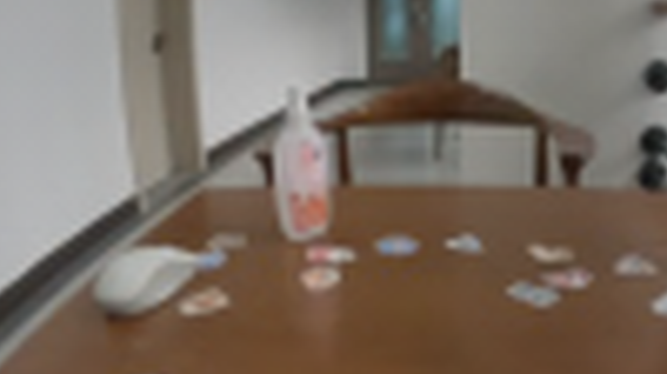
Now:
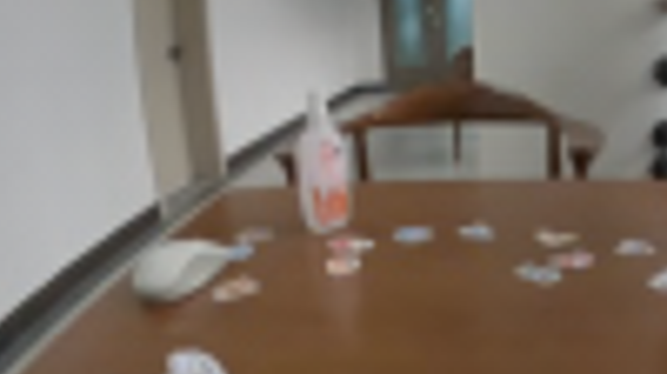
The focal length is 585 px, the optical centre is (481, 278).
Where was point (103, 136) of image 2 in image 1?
[83, 127]
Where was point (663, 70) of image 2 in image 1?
[656, 75]
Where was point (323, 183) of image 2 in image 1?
[301, 188]
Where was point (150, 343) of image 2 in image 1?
[110, 365]
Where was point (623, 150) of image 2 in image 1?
[611, 155]
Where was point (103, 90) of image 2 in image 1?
[84, 79]
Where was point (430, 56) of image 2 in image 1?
[415, 53]
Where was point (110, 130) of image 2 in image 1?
[90, 120]
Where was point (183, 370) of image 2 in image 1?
out of view
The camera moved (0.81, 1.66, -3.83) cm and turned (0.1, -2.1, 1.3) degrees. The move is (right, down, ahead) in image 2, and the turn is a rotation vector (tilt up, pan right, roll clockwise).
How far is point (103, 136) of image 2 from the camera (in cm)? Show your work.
Same point in image 1: (83, 127)
Lens distortion: too large to triangulate
Depth ≈ 236.8 cm
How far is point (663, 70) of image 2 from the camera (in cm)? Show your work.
Same point in image 1: (656, 75)
Lens distortion: too large to triangulate
Depth ≈ 148.3 cm
